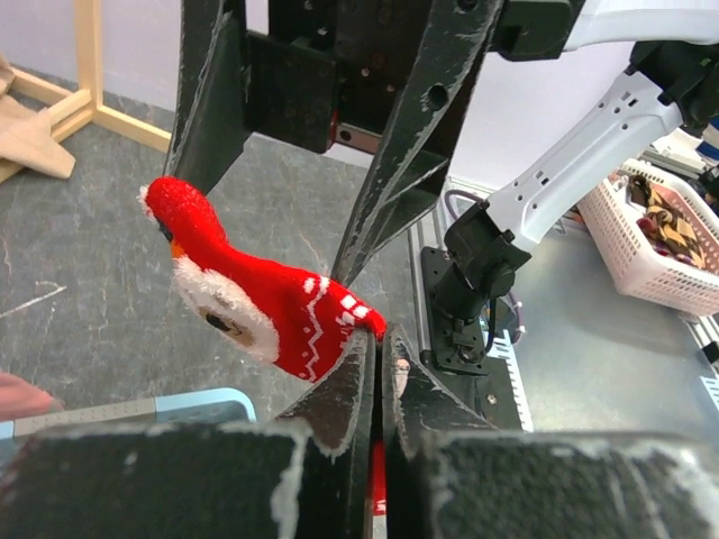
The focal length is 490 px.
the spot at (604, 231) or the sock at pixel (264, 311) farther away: the spot at (604, 231)
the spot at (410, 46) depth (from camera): 19.2cm
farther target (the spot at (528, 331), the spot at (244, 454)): the spot at (528, 331)
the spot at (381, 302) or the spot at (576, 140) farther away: the spot at (381, 302)
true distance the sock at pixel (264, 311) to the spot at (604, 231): 80.6cm
